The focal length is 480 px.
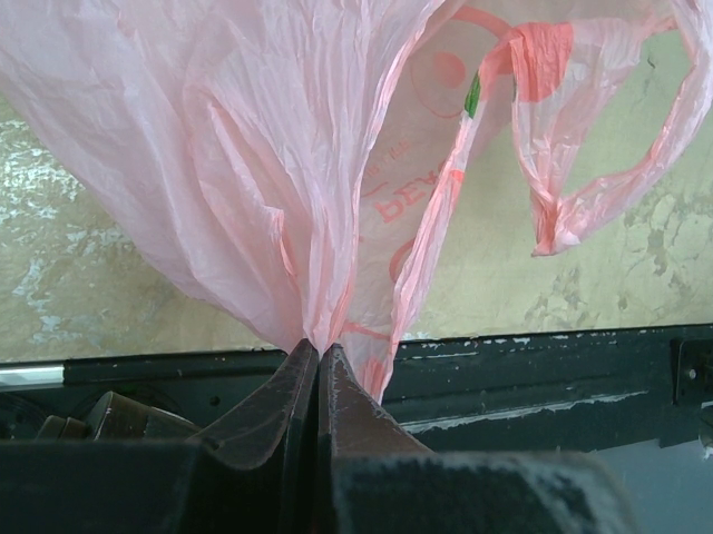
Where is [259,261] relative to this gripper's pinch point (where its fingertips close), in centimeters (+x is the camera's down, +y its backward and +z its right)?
(-2.7, -0.1, -2.0)

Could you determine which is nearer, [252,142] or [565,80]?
[252,142]

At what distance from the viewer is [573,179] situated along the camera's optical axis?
0.43m

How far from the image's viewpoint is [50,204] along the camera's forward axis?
25.7 cm

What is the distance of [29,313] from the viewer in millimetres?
256

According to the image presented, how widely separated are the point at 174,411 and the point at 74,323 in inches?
2.99

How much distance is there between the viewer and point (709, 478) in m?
0.53

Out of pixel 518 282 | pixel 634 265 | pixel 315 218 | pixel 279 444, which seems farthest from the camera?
pixel 634 265

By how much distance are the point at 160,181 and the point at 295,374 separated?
79 millimetres

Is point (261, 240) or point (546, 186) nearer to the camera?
point (261, 240)

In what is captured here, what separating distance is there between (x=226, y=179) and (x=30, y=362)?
196 millimetres

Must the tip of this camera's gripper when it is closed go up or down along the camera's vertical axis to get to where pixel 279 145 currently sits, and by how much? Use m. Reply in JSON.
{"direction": "up", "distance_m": 0.063}

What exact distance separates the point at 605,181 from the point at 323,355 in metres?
0.22

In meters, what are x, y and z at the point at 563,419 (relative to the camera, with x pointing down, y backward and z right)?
(0.137, -0.428, 0.185)

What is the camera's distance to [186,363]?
291 millimetres

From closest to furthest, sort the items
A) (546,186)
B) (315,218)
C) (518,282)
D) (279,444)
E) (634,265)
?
1. (279,444)
2. (315,218)
3. (546,186)
4. (518,282)
5. (634,265)

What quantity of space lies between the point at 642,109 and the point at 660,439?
0.33m

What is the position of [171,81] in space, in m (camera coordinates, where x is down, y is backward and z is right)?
(-0.058, -0.149, -0.058)

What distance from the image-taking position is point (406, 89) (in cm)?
33.8

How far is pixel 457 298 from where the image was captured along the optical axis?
38.0 centimetres

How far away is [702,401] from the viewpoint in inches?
20.29

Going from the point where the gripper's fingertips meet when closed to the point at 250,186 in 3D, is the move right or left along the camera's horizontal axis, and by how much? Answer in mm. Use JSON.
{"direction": "left", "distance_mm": 22}

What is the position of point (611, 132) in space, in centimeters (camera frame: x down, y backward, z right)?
(-12.3, -44.3, 23.4)

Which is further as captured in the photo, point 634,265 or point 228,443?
point 634,265

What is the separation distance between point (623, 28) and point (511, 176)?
0.542ft

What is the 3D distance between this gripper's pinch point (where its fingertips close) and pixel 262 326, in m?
0.02

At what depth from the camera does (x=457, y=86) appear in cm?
35.2
